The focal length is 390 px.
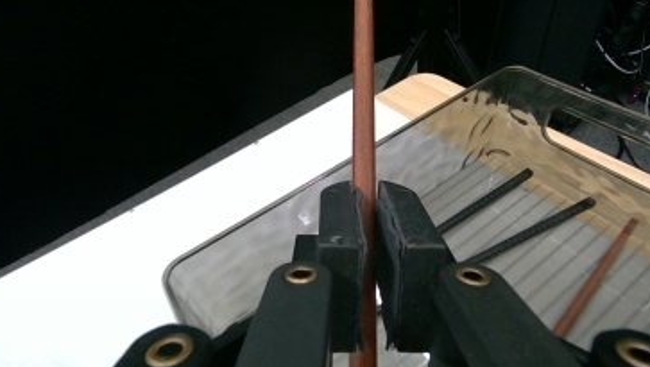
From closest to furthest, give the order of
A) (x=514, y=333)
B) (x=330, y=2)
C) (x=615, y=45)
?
(x=514, y=333)
(x=330, y=2)
(x=615, y=45)

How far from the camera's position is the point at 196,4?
757 mm

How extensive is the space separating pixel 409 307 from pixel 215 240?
0.15 meters

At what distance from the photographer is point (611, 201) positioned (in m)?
0.25

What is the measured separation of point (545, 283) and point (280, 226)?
6.35 inches

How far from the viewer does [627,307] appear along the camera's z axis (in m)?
0.21

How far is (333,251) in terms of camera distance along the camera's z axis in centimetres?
7.4

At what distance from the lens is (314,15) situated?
953 millimetres

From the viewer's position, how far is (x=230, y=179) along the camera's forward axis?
341 millimetres

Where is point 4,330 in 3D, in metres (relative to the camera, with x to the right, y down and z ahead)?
(-0.224, 0.102, 0.268)

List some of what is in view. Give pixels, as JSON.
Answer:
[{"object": "thin reddish-brown chopstick", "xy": [362, 85]}]

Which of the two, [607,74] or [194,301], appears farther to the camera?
[607,74]

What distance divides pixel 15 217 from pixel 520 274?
836 mm

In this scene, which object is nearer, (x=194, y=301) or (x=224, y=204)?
(x=194, y=301)

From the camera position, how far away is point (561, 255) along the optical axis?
242mm

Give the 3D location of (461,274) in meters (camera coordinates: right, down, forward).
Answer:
(0.024, 0.016, 0.069)

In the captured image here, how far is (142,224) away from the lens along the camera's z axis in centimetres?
31.8

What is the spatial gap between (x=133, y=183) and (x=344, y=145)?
0.64 metres
